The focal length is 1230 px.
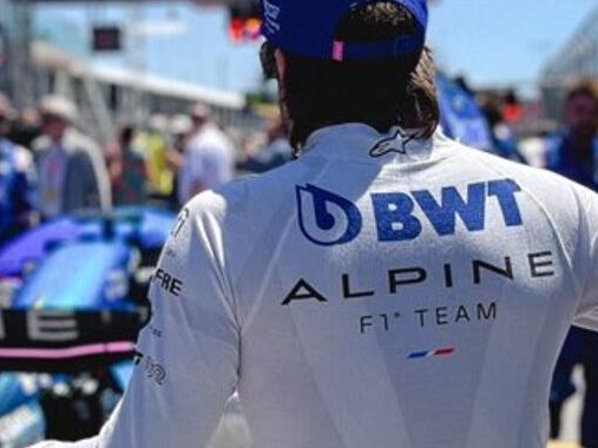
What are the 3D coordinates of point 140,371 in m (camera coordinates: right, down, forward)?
(-0.20, 0.19, 1.54)

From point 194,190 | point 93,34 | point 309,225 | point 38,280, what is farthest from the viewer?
point 93,34

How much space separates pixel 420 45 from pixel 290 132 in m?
0.21

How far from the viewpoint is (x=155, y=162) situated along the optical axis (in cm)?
1832

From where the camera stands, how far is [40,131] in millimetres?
12556

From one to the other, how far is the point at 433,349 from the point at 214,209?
0.32 m

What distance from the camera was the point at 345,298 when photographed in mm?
1515

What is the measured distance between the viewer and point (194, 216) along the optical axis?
5.07ft

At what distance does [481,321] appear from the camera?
1.57 meters

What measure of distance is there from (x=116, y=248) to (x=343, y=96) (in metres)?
3.91

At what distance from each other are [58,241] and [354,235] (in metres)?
4.19

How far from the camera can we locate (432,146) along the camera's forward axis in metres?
1.67

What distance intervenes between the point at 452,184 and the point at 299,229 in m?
0.23

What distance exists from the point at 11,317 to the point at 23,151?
17.7 feet

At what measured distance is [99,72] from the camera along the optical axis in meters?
46.2

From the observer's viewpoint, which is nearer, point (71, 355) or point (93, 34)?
point (71, 355)

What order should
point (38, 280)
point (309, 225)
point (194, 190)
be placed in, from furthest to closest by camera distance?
1. point (194, 190)
2. point (38, 280)
3. point (309, 225)

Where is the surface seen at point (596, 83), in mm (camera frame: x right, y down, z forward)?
(1379, -659, 5880)

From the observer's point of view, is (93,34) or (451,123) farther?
(93,34)

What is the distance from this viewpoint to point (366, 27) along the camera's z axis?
5.25 ft

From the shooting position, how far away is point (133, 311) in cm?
342

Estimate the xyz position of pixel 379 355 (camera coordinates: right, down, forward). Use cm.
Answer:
(10, 16, 153)

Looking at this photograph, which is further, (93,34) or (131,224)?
(93,34)
